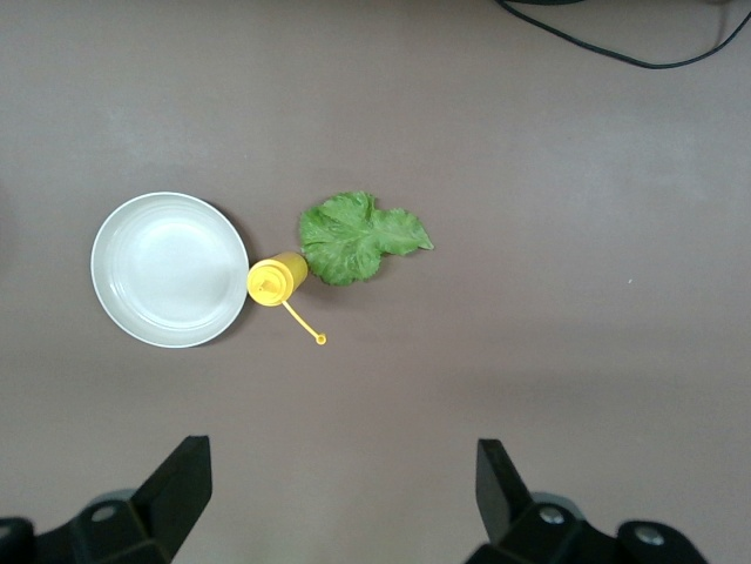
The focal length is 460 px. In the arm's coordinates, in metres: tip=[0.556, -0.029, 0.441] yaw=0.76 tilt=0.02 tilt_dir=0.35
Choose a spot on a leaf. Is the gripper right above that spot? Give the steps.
Leaf: at (345, 234)
Going straight down, the gripper lands at: (362, 288)
Gap right in the image ≈ -0.020 m
Gap up in the image ≈ 0.072 m
Image right, in the arm's axes = (cos(yaw), sin(yaw)) = (cos(0.76), sin(0.76)) = (0.725, 0.689)
Image up, in the arm's axes = (-sin(yaw), cos(yaw)) = (-0.689, 0.725)
Move = gap right × image right + gap up × image up = -0.020 × (0.725, 0.689) + 0.072 × (-0.689, 0.725) = (-0.064, 0.038) m
New position = tip + move = (0.556, -0.029) + (-0.064, 0.038) = (0.492, 0.009) m
Length of the move = √((-0.064)² + 0.038²) = 0.074 m
Lined up (within 0.02 m)? 0.074 ≥ 0.02, so no
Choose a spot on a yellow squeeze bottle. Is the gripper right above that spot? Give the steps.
Yellow squeeze bottle: at (275, 276)
Going straight down, the gripper lands at: (362, 288)
Gap right in the image ≈ -0.084 m
Gap up in the image ≈ 0.033 m
Image right, in the arm's axes = (cos(yaw), sin(yaw)) = (cos(0.76), sin(0.76)) = (0.725, 0.689)
Image up, in the arm's axes = (-sin(yaw), cos(yaw)) = (-0.689, 0.725)
Move = gap right × image right + gap up × image up = -0.084 × (0.725, 0.689) + 0.033 × (-0.689, 0.725) = (-0.084, -0.034) m
New position = tip + move = (0.556, -0.029) + (-0.084, -0.034) = (0.472, -0.063) m
Length of the move = √((-0.084)² + (-0.034)²) = 0.091 m
Lined up (within 0.02 m)? 0.091 ≥ 0.02, so no
